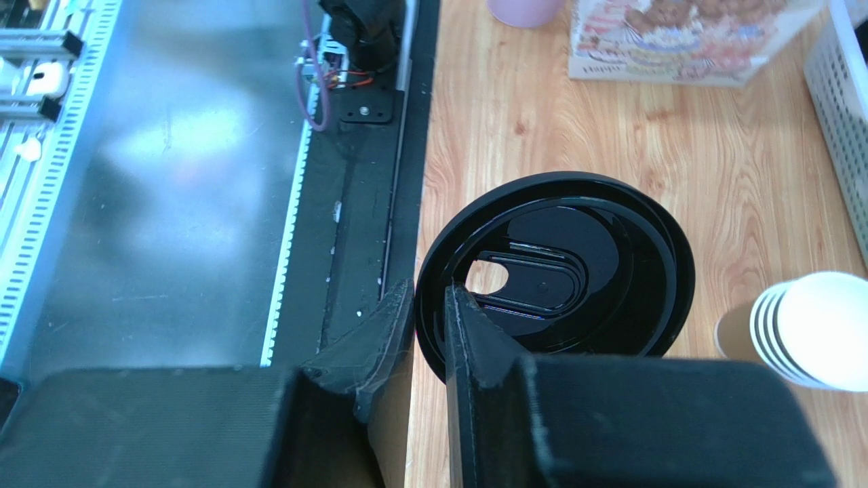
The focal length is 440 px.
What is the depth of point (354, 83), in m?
0.581
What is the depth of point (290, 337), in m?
0.504
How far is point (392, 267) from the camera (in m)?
0.526
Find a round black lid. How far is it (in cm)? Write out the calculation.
Position in the image: (588, 245)
Edge pixels: (417, 284), (691, 254)
Size in the image = √((691 - 417)² + (284 - 254)²) = 276 px
Real size ≈ 8.4 cm
Depth = focal length × real size / size in the image = 440 × 8.4 / 276 = 13.4 cm
